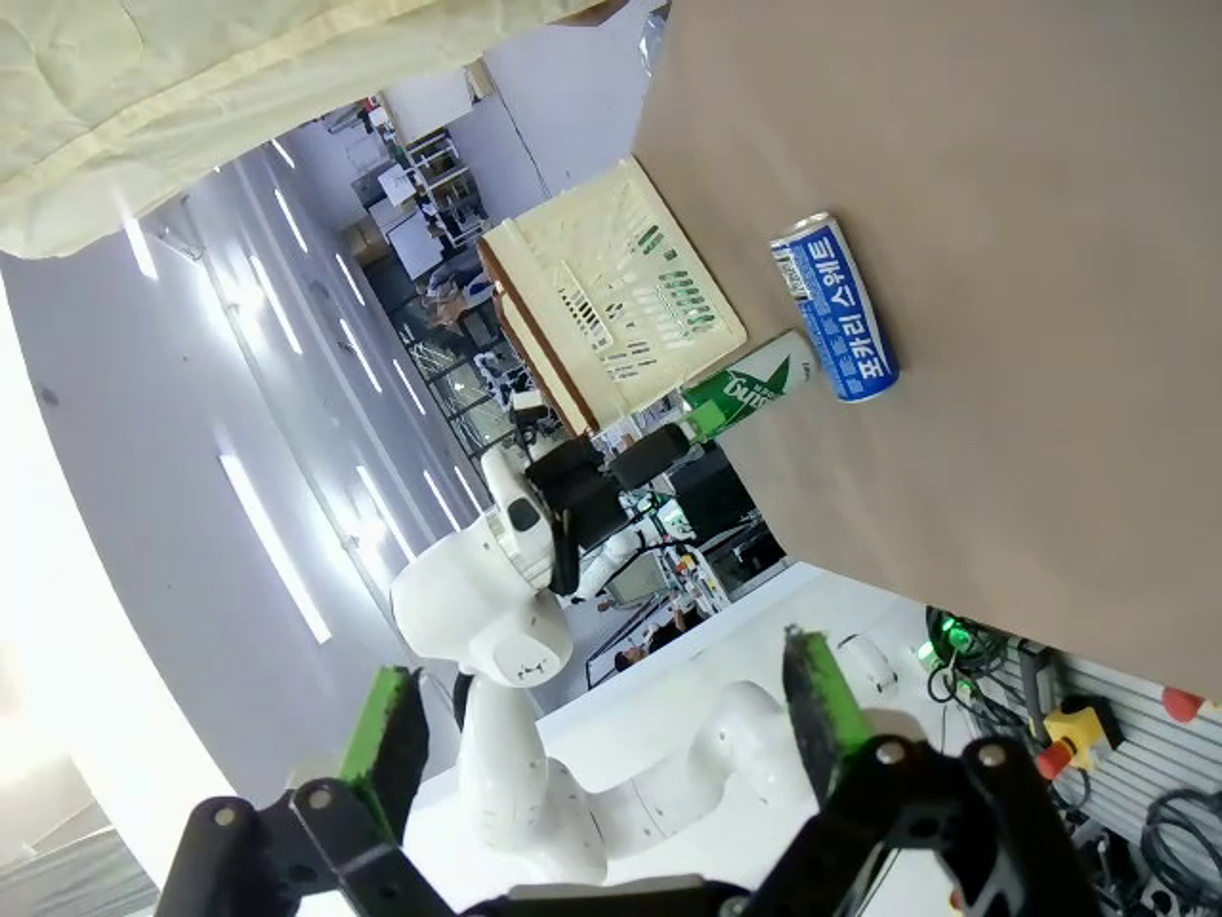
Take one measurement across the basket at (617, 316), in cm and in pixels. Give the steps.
True size ≈ 24.9 cm
Edges: (546, 202), (664, 392)
Size in pixels = √((664 − 546)² + (392 − 202)²) = 224 px
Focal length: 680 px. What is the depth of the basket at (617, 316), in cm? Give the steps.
Depth = focal length × true size / size in pixels = 680 × 24.9 / 224 = 75.6 cm
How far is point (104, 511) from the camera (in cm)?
202.1
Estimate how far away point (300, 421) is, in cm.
457.2
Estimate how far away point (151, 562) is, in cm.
218.6
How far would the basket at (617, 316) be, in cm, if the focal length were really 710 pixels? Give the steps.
Depth = focal length × true size / size in pixels = 710 × 24.9 / 224 = 78.9 cm
